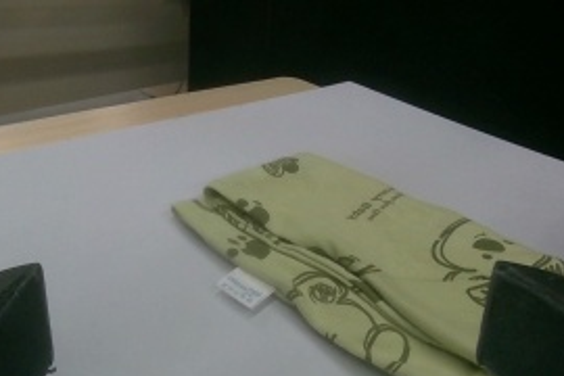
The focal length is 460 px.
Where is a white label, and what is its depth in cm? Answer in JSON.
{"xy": [241, 287], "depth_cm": 24.9}
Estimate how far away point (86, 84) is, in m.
1.494
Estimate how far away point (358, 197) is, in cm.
30.4
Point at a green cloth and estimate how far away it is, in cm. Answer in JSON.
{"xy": [368, 255], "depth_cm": 25.5}
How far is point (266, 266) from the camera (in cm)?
25.9
